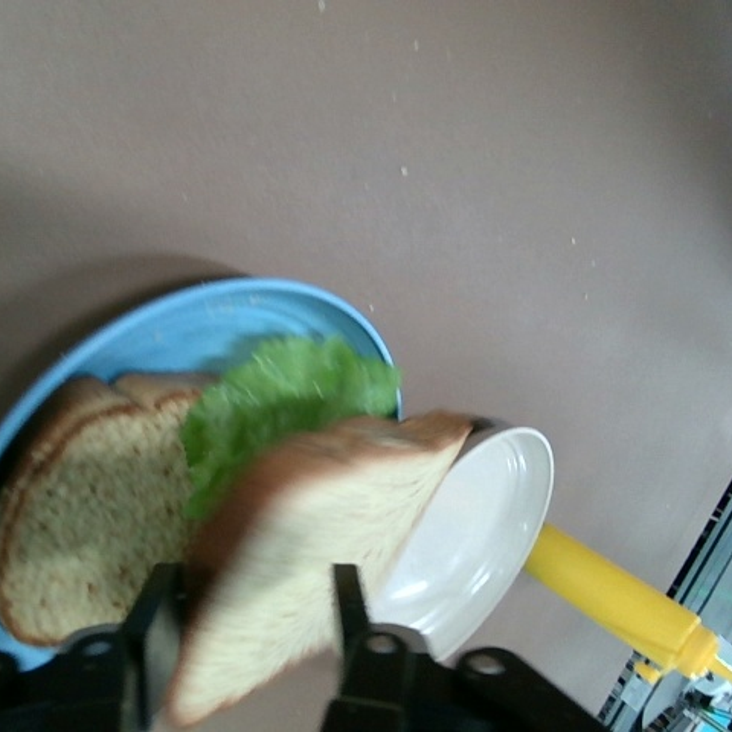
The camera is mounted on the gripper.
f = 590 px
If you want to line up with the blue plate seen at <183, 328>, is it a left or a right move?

left

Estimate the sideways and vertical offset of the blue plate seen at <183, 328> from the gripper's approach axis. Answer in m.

left by 0.030 m, then up by 0.073 m

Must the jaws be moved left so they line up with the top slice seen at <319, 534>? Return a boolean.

false

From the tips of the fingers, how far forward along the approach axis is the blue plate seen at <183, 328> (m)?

0.059 m

